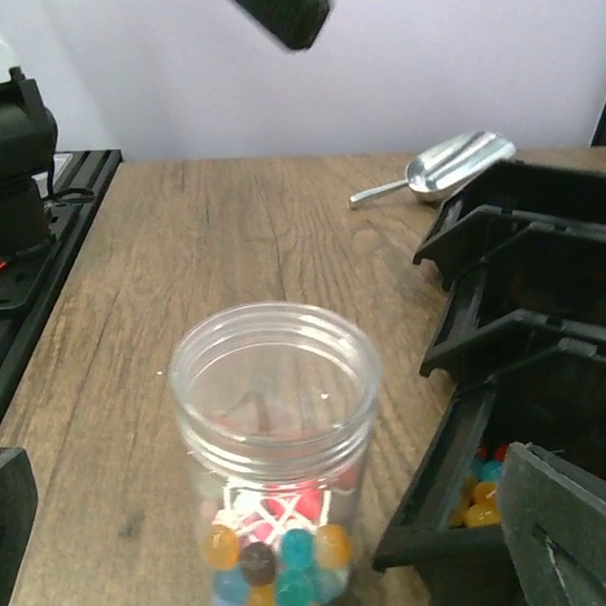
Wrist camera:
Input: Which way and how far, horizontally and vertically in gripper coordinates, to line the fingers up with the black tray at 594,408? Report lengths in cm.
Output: Go 15.4 centimetres to the right and 7.5 centimetres down.
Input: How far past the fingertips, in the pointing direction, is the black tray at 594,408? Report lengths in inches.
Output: About 4.7 inches.
